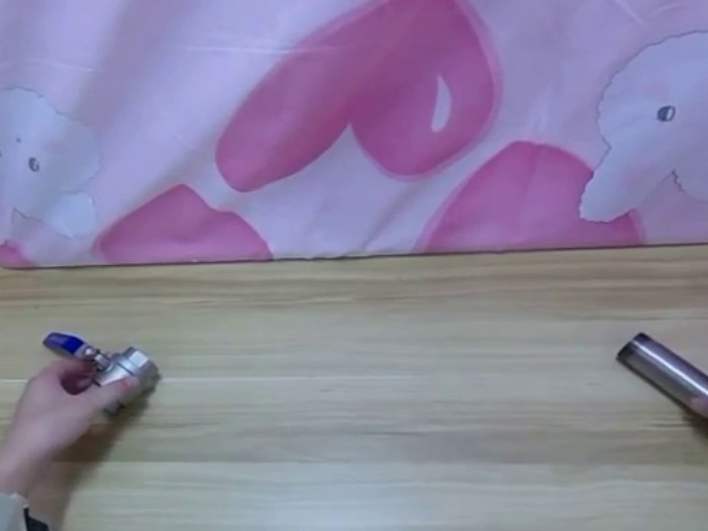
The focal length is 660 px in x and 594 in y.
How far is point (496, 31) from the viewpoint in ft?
1.798

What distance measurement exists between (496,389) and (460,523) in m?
0.134

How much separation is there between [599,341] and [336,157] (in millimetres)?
303

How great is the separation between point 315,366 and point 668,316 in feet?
1.073

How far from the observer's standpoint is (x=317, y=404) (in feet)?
1.924

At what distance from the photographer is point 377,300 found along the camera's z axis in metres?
0.664

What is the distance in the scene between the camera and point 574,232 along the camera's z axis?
67.9cm

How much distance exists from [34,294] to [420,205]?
0.411m

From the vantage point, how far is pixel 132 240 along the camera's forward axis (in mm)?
657

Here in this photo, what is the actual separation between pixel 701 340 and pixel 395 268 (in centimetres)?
28.4

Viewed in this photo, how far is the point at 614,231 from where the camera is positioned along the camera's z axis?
2.235 feet

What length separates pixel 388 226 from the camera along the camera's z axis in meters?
0.676

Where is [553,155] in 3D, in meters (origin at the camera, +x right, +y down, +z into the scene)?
(0.175, -0.106, 0.624)

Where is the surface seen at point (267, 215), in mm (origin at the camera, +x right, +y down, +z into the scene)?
(-86, -54, 651)

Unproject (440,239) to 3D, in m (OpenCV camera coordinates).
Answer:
(0.084, -0.027, 0.681)

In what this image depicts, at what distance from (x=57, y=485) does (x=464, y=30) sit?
0.538 m

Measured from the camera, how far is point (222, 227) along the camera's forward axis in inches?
25.86

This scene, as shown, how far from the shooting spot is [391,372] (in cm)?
60.2
